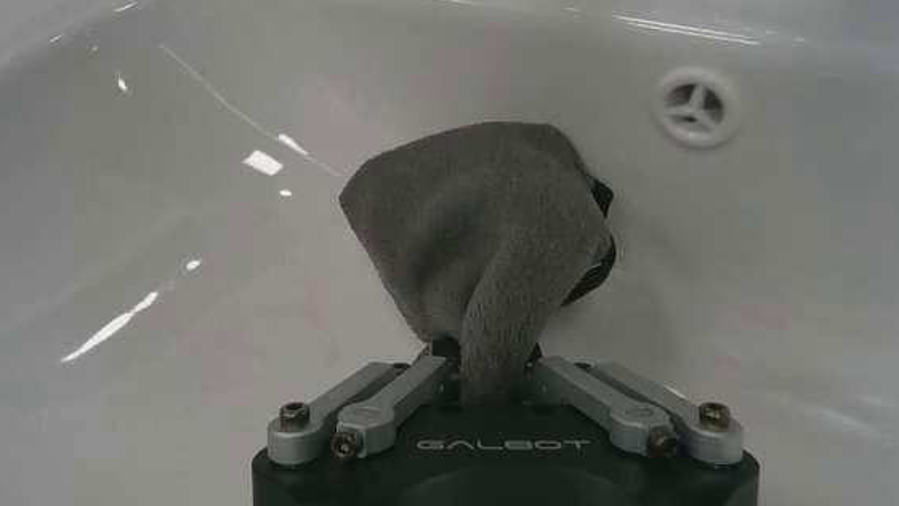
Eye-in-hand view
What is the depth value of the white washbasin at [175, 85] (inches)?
11.7
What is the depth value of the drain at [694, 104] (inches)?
7.9
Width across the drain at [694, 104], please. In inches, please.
1.0
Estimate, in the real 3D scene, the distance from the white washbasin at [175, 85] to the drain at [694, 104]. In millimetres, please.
233
